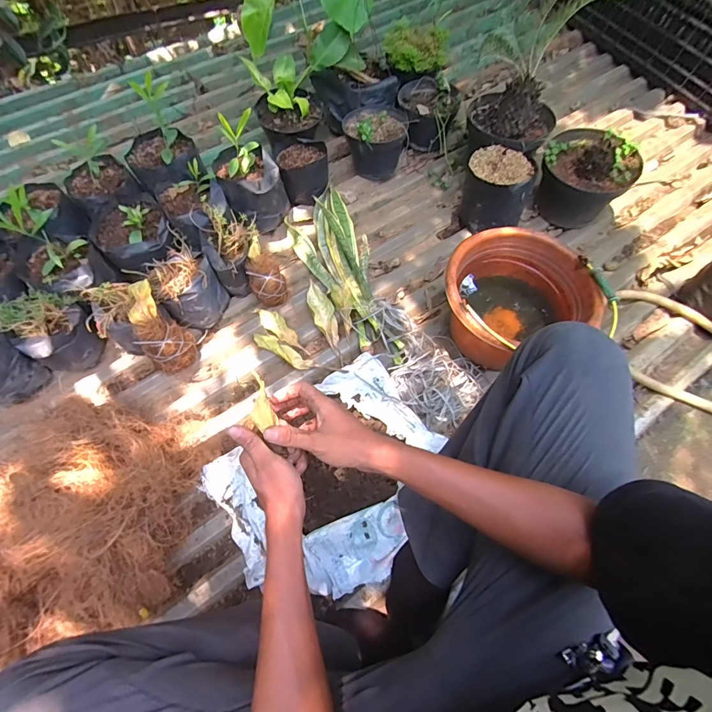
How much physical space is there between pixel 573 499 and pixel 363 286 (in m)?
0.63

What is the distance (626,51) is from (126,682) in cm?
211.7

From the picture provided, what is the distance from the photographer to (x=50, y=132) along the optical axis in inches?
45.71

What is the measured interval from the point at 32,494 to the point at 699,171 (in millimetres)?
1836

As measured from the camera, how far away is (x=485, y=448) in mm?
482

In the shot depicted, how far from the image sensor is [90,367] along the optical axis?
83.9cm

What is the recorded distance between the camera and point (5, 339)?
740mm

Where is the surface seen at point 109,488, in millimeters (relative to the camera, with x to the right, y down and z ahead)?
(-370, 199, 581)

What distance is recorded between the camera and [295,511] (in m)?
0.42

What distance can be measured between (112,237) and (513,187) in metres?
0.89

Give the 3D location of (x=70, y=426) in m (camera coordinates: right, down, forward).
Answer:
(-0.460, 0.114, 0.624)

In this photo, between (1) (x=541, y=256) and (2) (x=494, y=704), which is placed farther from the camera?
(1) (x=541, y=256)

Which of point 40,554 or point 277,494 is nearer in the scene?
point 277,494

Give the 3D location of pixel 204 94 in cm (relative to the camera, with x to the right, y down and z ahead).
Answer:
(-48.8, -84.1, 124.6)

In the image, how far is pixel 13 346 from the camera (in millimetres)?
743

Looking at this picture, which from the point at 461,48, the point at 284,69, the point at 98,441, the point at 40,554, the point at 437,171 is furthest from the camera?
the point at 461,48

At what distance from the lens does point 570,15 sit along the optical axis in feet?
2.81

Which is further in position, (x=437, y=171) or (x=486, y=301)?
(x=437, y=171)

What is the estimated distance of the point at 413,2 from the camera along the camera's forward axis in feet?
4.95

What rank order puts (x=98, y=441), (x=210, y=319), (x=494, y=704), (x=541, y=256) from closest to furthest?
(x=494, y=704) → (x=98, y=441) → (x=541, y=256) → (x=210, y=319)

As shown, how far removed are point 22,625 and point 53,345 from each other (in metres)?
0.47

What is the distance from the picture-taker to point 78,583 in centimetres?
56.8

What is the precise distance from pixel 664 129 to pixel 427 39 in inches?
34.73
